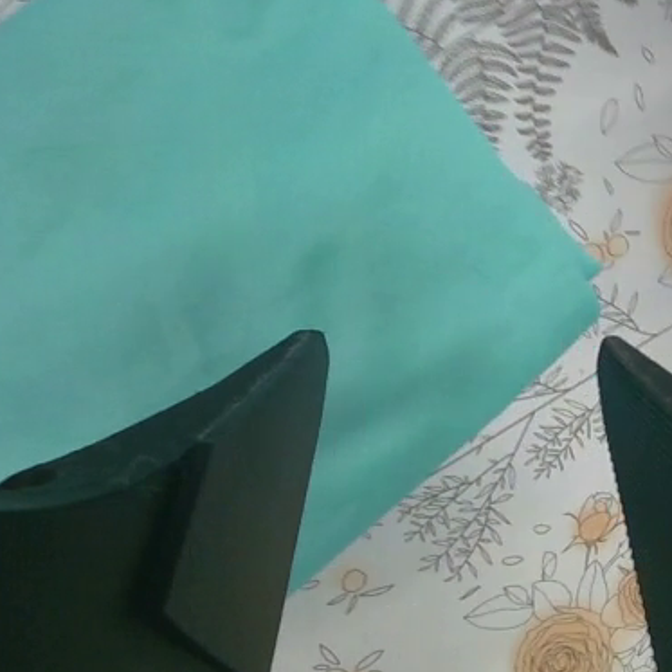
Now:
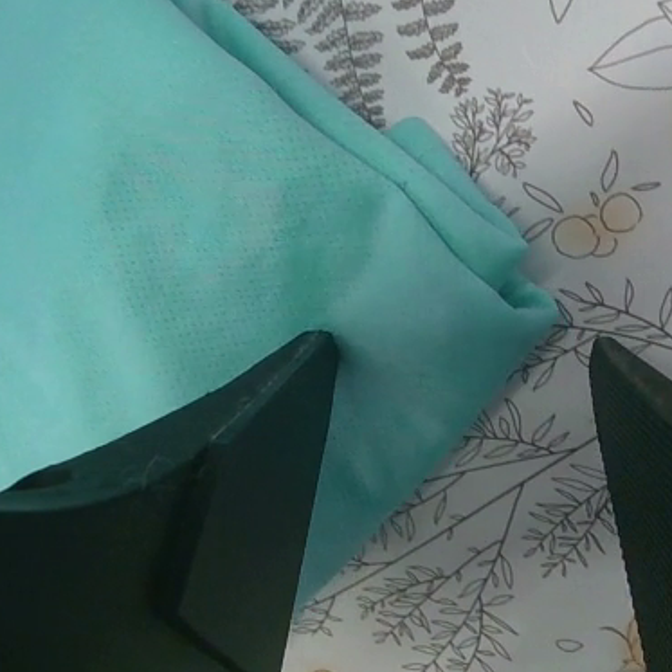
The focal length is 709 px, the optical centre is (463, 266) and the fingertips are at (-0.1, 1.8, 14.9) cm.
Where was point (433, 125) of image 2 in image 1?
[524, 175]
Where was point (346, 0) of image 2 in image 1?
[487, 89]
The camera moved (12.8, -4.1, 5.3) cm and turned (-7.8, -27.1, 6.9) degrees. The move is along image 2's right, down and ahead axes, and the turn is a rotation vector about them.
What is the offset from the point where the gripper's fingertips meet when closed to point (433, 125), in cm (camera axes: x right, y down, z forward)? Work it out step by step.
Same point in image 1: (524, 175)
Lens distortion: small
With the camera's turn undone = (524, 175) rotated by (7.8, 27.1, -6.9) degrees = (893, 16)
Parallax in x = 893 − 433 = 460 px
Pixels from centre = 893 − 463 = 430 px
Depth = (focal length × move right − pixels from centre × move ahead) ÷ parallax = (709 × 12.8 − 430 × 5.3) ÷ 460 = (9075.2 − 2279) ÷ 460 = 6796.2 ÷ 460 = 14.8 cm
Right of the camera = (x − centre x) × depth ÷ focal length = (433 − 463) × 14.8 ÷ 709 = -0.6 cm
Down from the camera = (y − centre y) × depth ÷ focal length = (125 − 266) × 14.8 ÷ 709 = -2.9 cm
From the fingertips = (right, down, depth) − fingertips = (-0.6, -2.9, 14.8) − (-0.1, 1.8, 14.9) = (-0.5, -4.7, -0.1) cm
Between the fingers? no
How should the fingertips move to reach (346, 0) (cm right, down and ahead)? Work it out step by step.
Same point in image 1: (487, 89)
Lens distortion: small
With the camera's turn undone = (487, 89) rotated by (7.8, 27.1, -6.9) degrees = (833, -77)
Parallax in x = 833 − 346 = 487 px
Pixels from centre = 833 − 463 = 370 px
Depth = (focal length × move right − pixels from centre × move ahead) ÷ parallax = (709 × 12.8 − 370 × 5.3) ÷ 487 = (9075.2 − 1961) ÷ 487 = 7114.2 ÷ 487 = 14.6 cm
Right of the camera = (x − centre x) × depth ÷ focal length = (346 − 463) × 14.6 ÷ 709 = -2.4 cm
Down from the camera = (y − centre y) × depth ÷ focal length = (0 − 266) × 14.6 ÷ 709 = -5.5 cm
From the fingertips = (right, down, depth) − fingertips = (-2.4, -5.5, 14.6) − (-0.1, 1.8, 14.9) = (-2.3, -7.3, -0.3) cm
Between the fingers? no
